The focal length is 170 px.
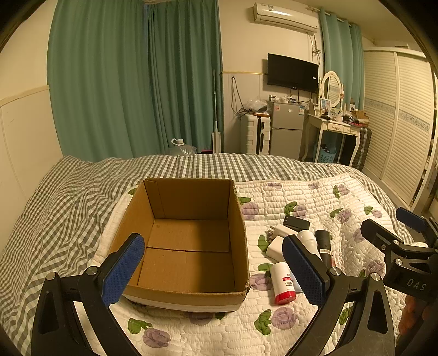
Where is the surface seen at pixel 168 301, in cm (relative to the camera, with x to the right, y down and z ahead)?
(-5.4, 14.1, 16.8)

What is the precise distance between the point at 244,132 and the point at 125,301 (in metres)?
1.906

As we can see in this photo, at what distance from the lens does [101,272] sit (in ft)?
0.208

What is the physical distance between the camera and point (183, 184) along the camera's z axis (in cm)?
33.7

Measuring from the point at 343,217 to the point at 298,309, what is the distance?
27.6 centimetres

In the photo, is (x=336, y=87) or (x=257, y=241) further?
(x=336, y=87)

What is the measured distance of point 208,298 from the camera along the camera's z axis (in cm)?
15.4

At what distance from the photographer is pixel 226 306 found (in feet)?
0.568

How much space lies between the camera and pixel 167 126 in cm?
217.0

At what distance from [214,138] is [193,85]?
2.552 feet

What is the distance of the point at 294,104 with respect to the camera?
1.560 metres

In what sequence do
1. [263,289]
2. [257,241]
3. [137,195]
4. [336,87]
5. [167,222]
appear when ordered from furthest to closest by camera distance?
[336,87] → [167,222] → [257,241] → [137,195] → [263,289]

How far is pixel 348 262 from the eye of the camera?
0.251 metres

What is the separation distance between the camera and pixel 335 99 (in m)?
1.625

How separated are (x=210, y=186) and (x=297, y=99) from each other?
217.3 centimetres

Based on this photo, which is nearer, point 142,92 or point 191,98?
point 142,92

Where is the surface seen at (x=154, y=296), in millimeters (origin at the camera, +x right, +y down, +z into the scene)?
(-68, 128, 161)
